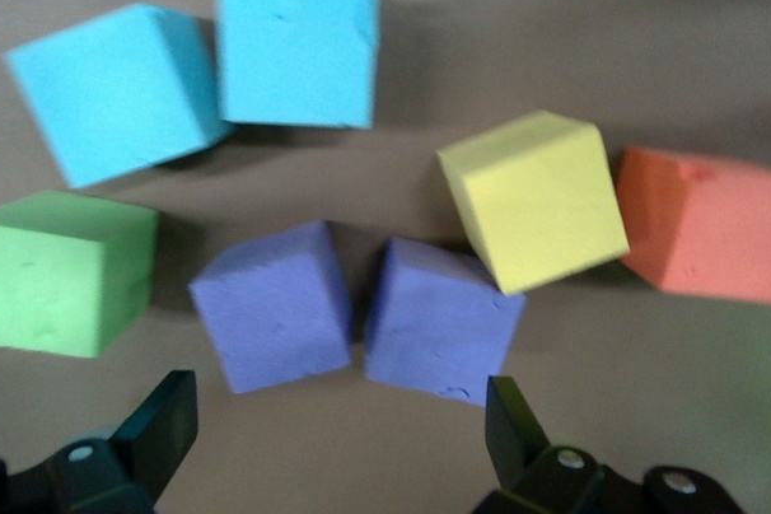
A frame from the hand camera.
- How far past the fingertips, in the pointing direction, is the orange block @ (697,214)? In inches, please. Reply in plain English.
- In the gripper's forward direction, the gap from the tips to the orange block @ (697,214) measures 2.4 in.
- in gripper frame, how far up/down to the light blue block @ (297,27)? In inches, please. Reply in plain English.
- The TCP, moving up or down in the gripper's frame to center on the light blue block @ (297,27), needs to go 5.2 in up.
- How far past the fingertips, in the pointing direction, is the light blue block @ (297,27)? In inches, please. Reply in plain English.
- In the gripper's forward direction, the gap from the tips to the light blue block @ (297,27) measures 1.5 in.
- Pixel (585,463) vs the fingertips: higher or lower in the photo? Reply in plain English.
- Pixel (585,463) is lower in the photo.
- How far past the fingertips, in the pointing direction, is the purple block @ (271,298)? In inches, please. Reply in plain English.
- In the gripper's forward direction, the gap from the tips to the purple block @ (271,298) measures 2.4 in.
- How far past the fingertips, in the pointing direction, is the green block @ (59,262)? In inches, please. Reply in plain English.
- In the gripper's forward direction, the gap from the tips to the green block @ (59,262) measures 2.2 in.
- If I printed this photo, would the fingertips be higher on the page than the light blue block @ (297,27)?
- No.
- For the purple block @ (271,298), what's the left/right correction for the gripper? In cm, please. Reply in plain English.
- The lateral shift required before the jaws line up with the purple block @ (271,298) is 3.6 cm left.
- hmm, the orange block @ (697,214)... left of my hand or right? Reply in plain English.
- To center on the orange block @ (697,214), the arm must translate right.
